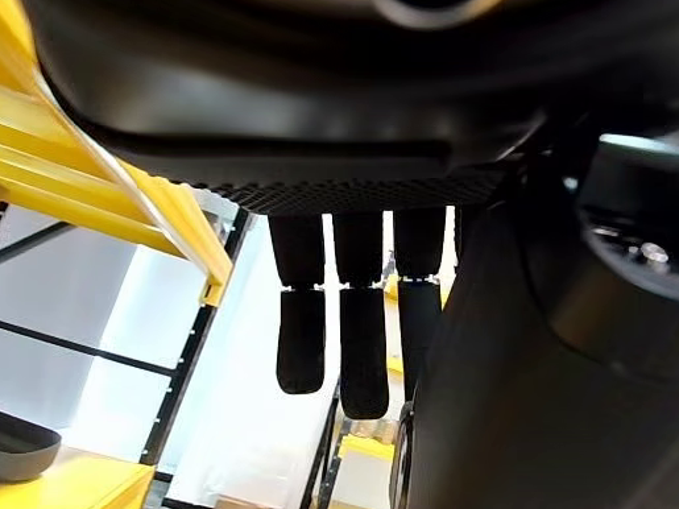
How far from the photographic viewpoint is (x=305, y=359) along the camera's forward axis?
0.14 metres

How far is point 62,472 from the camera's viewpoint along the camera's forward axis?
0.58 metres

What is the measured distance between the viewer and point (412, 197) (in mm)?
86

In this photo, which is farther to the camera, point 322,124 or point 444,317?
point 444,317

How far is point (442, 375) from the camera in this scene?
0.07 meters

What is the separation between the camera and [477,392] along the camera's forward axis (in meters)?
0.07

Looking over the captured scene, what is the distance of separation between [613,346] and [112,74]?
74 mm

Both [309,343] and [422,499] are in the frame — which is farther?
[309,343]

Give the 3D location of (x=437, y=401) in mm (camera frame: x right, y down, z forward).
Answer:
(19, 29, 76)

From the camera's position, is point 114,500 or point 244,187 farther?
point 114,500

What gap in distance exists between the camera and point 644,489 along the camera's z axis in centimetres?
5.8

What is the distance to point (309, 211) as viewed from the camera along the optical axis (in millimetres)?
100

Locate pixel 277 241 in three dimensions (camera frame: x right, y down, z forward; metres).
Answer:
(-0.022, -0.004, 0.137)

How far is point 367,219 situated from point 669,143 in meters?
0.09

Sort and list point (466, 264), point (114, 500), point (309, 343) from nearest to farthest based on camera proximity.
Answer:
1. point (466, 264)
2. point (309, 343)
3. point (114, 500)

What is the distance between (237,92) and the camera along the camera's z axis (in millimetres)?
53

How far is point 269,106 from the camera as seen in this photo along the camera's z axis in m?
0.05

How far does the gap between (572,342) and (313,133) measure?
4.6 cm

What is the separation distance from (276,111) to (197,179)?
21 millimetres

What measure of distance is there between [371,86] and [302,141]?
0.01 m

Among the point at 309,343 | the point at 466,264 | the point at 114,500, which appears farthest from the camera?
the point at 114,500

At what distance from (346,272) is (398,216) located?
0.03 metres

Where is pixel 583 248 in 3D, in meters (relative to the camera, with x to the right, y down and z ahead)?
(0.031, -0.001, 0.048)
